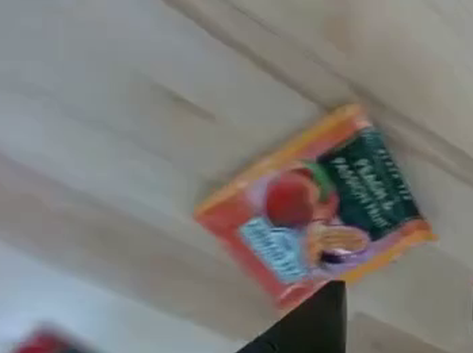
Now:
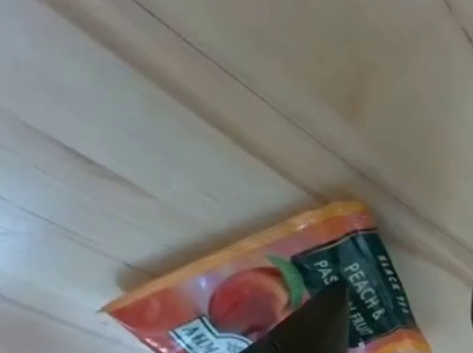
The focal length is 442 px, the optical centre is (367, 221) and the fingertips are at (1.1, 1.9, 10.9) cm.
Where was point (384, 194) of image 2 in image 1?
[375, 102]
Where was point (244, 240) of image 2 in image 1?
[283, 148]
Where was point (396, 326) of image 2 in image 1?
[405, 218]
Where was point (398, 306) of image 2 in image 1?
[401, 195]
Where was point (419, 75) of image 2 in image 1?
[382, 10]
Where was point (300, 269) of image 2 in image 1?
[324, 166]
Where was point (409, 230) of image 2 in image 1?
[398, 128]
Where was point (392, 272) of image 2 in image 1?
[391, 163]
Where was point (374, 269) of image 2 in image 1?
[378, 163]
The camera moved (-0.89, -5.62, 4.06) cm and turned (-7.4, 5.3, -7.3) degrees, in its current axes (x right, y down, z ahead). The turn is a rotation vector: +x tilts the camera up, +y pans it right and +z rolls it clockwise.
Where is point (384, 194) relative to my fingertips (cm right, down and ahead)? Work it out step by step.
Same point in image 1: (375, 102)
Lens distortion: small
Without the rotation = (375, 102) rotated by (7.4, -5.3, 7.3) degrees = (353, 38)
Shift in y = 38 - 194 = -156 px
Pixels from centre = 38 - 221 = -183 px
Depth = (focal length × move down - pixels from centre × move ahead) / shift = (442 × (-5.62) - (-183) × 4.06) / (-156) = (-2484.04 - (-742.98)) / (-156) = -1741.06 / (-156) = 11.2 cm
Right of the camera = (x - centre x) × depth / focal length = (384 - 367) × 11.2 / 442 = 0.4 cm
Down from the camera = (y - centre y) × depth / focal length = (194 - 221) × 11.2 / 442 = -0.7 cm
From the fingertips = (right, down, depth) - fingertips = (0.4, -0.7, 11.2) - (1.1, 1.9, 10.9) = (-0.7, -2.6, 0.3) cm
If I closed now, would that point be between the fingertips? no
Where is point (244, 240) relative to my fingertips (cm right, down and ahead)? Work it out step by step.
Same point in image 1: (283, 148)
Lens distortion: small
Without the rotation = (283, 148) rotated by (7.4, -5.3, 7.3) degrees = (251, 72)
Shift in y = 72 - 240 = -168 px
Pixels from centre = 72 - 221 = -149 px
Depth = (focal length × move down - pixels from centre × move ahead) / shift = (442 × (-5.62) - (-149) × 4.06) / (-168) = (-2484.04 - (-604.94)) / (-168) = -1879.1 / (-168) = 11.2 cm
Right of the camera = (x - centre x) × depth / focal length = (244 - 367) × 11.2 / 442 = -3.1 cm
Down from the camera = (y - centre y) × depth / focal length = (240 - 221) × 11.2 / 442 = 0.5 cm
From the fingertips = (right, down, depth) - fingertips = (-3.1, 0.5, 11.2) - (1.1, 1.9, 10.9) = (-4.2, -1.4, 0.3) cm
If I closed now, would that point be between the fingertips? maybe
